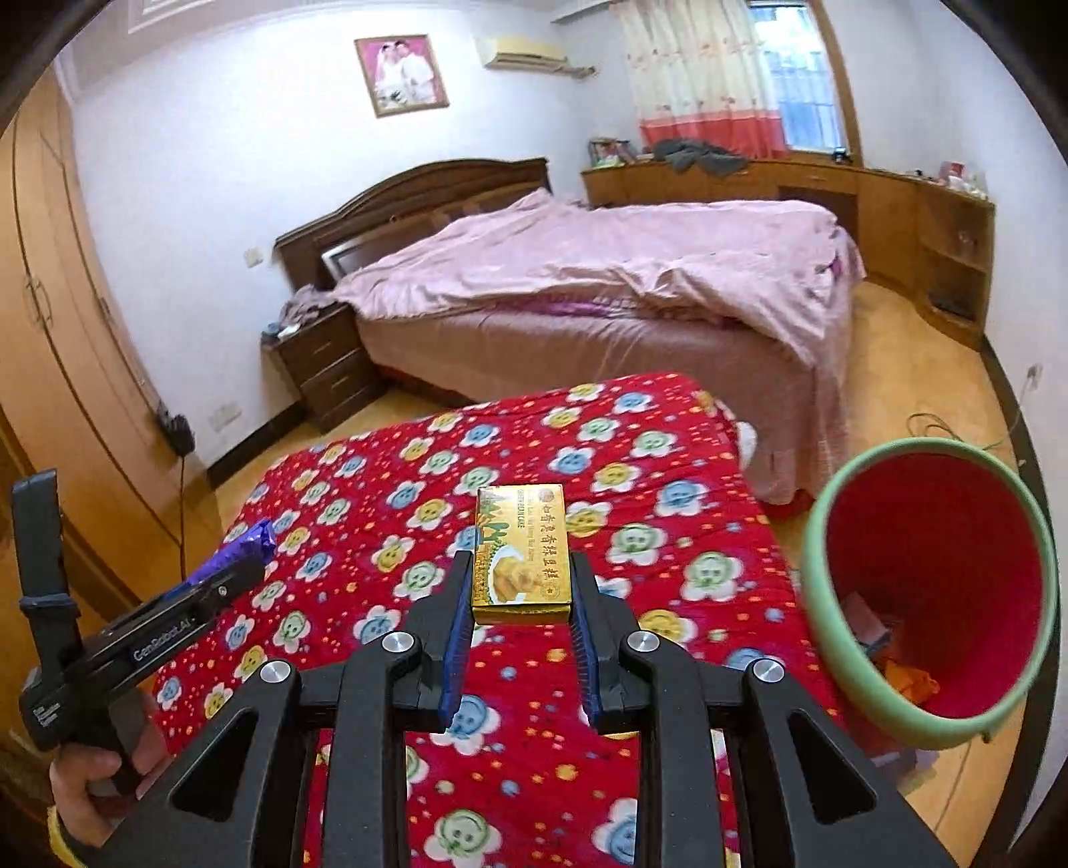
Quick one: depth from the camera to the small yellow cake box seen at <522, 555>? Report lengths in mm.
111 mm.
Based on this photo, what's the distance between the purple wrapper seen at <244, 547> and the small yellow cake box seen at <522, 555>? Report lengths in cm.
18.3 cm.
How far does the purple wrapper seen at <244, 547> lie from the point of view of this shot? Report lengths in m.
0.194 m.
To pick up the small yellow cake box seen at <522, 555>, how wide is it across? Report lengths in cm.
2.5 cm.
